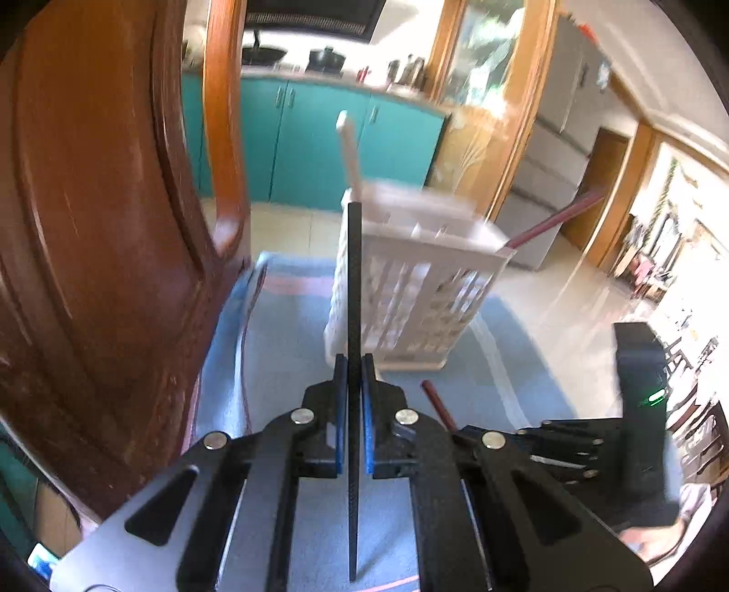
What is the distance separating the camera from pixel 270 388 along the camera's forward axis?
0.219 meters

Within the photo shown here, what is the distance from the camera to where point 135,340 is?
0.109m

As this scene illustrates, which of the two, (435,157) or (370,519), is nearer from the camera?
(370,519)

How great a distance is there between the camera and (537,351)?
1.041ft

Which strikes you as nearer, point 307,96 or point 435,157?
point 307,96

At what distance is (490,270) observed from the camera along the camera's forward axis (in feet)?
0.672

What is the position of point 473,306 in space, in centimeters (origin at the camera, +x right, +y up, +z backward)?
(10.7, -1.2, -23.0)

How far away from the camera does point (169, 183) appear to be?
129 mm

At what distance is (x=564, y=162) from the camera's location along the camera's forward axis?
1.185 m

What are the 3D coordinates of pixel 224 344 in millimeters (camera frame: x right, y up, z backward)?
(-115, -46, -232)

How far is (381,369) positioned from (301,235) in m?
1.144

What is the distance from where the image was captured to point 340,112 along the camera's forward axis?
1157mm

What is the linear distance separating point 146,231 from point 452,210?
23.9 centimetres

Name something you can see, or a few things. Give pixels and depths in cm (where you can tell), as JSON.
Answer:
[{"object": "dark red chopstick", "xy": [560, 218]}, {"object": "black chopstick", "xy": [354, 273], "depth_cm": 12.4}, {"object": "white slatted utensil basket", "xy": [410, 291], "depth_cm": 21.0}, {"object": "pale stick", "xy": [348, 145]}, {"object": "wooden chair", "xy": [105, 227]}]

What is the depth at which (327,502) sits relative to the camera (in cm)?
15.7

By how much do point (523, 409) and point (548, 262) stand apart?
7.842 ft

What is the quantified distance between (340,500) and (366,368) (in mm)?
127

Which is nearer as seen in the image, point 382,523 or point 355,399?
point 355,399
